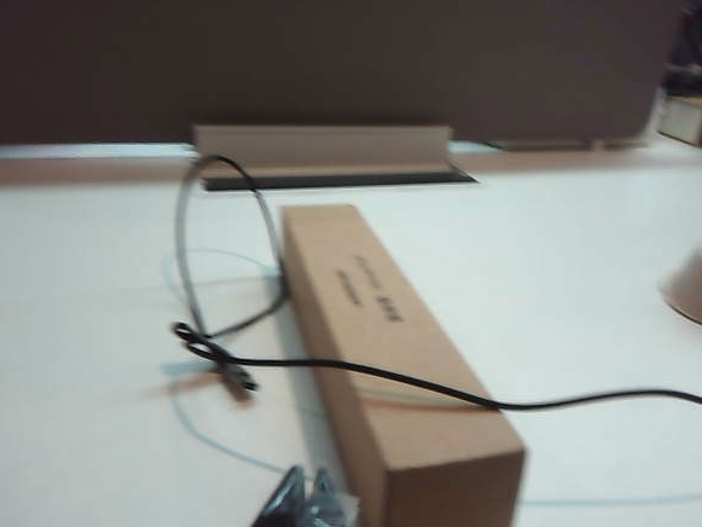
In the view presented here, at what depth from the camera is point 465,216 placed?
654 mm

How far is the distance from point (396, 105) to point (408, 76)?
0.143ft

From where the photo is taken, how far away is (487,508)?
0.807 feet

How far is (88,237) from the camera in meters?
0.536

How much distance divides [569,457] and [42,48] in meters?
0.688

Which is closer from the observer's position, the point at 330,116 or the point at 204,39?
the point at 204,39

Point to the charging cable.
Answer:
(450, 393)

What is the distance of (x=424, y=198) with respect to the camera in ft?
2.297

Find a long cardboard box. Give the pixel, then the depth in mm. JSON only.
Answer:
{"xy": [390, 352], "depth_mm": 292}

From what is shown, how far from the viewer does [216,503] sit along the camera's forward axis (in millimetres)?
282

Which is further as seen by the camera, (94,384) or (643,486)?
(94,384)

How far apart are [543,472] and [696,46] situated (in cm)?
105.1

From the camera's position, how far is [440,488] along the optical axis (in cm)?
23.3

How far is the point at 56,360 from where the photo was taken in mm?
372

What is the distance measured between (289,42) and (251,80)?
6.9cm

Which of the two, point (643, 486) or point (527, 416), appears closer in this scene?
point (643, 486)

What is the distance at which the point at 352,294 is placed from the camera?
34.3 cm

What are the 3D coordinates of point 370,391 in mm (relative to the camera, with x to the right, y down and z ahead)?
(9, 62, 265)

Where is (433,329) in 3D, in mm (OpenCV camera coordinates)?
(47, 38, 313)
